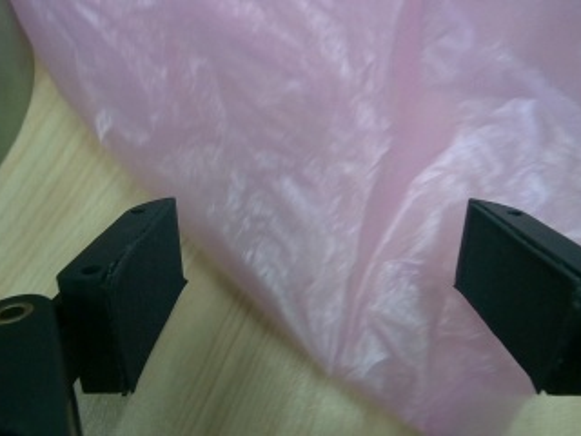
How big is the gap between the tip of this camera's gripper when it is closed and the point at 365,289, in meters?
0.020

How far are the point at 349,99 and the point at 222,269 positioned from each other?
0.077 meters

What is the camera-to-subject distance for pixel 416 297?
0.369 feet

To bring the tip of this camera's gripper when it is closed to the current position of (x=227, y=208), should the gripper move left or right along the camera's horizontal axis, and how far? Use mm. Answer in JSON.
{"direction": "left", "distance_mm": 29}

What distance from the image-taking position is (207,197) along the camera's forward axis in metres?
0.128

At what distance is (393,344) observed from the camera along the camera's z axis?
0.360 ft

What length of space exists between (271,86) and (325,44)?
29 millimetres

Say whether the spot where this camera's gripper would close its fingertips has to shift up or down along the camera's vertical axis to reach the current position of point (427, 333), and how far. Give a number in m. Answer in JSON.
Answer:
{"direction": "down", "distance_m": 0.025}

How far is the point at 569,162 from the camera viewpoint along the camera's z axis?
133 millimetres

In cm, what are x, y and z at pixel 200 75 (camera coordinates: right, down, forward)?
(-3.4, -5.4, 14.8)

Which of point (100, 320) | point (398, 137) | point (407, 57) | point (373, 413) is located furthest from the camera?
point (407, 57)

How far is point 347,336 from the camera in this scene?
0.366 feet

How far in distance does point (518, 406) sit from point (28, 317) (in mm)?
106

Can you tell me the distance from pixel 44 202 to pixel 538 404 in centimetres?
15.3

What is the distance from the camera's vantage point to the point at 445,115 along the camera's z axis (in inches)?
5.34

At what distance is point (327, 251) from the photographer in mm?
122

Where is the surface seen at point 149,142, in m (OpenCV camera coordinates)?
(-0.049, -0.026, 0.136)

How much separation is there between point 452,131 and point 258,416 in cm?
10.5

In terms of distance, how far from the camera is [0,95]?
131mm

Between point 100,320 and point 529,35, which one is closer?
point 100,320

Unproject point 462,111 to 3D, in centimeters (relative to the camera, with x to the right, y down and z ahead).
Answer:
(5.9, -3.7, 13.6)

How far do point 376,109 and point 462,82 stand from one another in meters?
0.035

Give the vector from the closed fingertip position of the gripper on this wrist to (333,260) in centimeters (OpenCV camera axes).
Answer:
(0.4, 0.6, 0.7)

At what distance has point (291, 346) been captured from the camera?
0.110m

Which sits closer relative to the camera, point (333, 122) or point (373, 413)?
point (373, 413)

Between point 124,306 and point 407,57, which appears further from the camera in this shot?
point 407,57

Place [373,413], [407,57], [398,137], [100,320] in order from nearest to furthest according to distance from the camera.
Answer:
[100,320]
[373,413]
[398,137]
[407,57]
